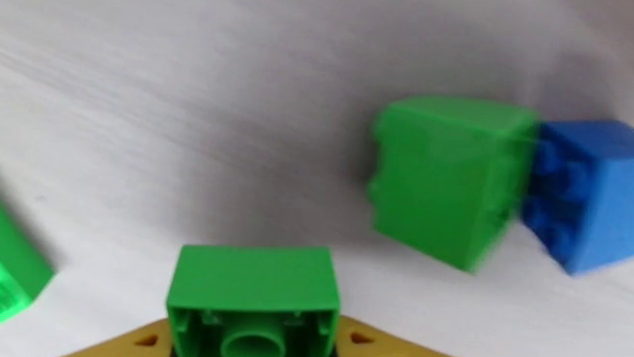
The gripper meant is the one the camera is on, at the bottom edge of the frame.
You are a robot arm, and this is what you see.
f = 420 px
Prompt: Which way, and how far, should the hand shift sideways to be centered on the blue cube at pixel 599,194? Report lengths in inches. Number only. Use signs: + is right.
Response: +2.9

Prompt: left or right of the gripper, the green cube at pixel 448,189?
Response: right

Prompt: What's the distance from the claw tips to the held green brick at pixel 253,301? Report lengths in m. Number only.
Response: 0.030

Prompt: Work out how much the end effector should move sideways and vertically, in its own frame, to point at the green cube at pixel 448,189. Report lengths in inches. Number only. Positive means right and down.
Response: [+1.4, -1.6]

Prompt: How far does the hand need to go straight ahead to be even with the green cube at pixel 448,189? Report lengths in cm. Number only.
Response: 0.5

